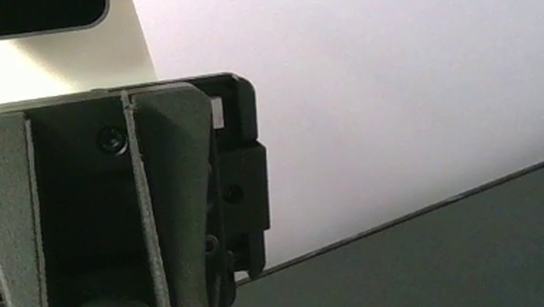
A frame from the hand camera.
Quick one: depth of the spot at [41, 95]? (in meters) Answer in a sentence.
From the viewpoint of this photo, the spot at [41, 95] is 0.163 meters away.
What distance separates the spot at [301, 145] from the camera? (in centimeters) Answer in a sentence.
The spot at [301, 145] appears at a camera distance of 76.0 centimeters.
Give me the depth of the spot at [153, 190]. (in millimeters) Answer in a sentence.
Along the camera's viewing axis, the spot at [153, 190] is 140 millimeters out.
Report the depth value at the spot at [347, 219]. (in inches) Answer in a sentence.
In camera coordinates, the spot at [347, 219] has a depth of 32.4 inches.
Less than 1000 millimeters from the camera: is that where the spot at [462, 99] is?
Yes
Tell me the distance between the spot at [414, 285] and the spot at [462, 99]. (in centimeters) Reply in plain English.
Straight-line distance, the spot at [414, 285] to the spot at [462, 99]: 26.7 centimeters.
